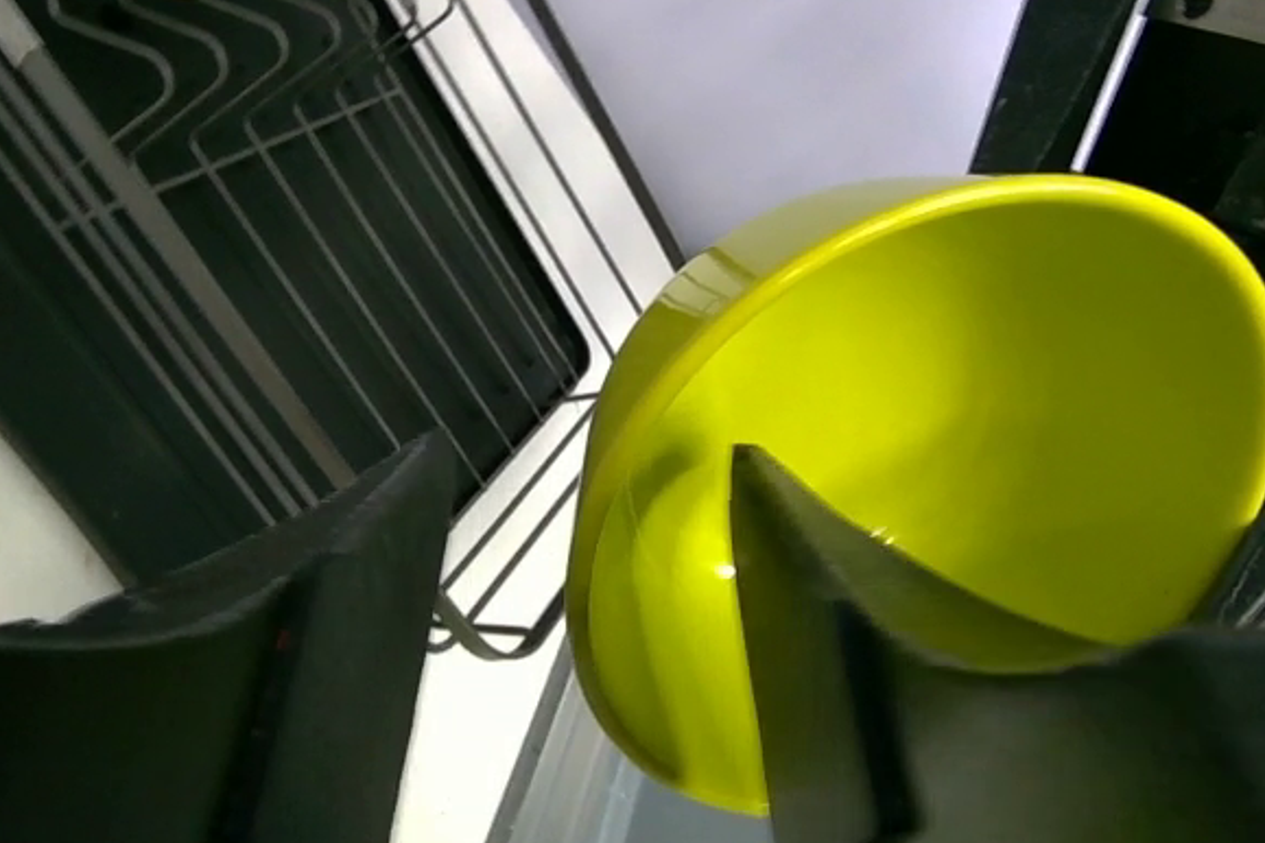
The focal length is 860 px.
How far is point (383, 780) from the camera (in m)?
0.112
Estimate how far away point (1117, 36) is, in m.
0.172
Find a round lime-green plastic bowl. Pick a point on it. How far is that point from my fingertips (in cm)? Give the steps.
Where the fingertips would meet: at (589, 459), depth ≈ 14.9 cm
Round lime-green plastic bowl: at (1023, 374), depth ≈ 15.1 cm
Forward = object depth − fingertip depth = 15.1 − 14.9 = 0.2 cm
Right of the fingertips ≈ 7.7 cm
Down from the fingertips ≈ -1.5 cm
Distance = √(forward² + right² + down²) = √(0.2² + 7.7² + (-1.5)²) = 7.8 cm
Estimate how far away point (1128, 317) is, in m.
0.131
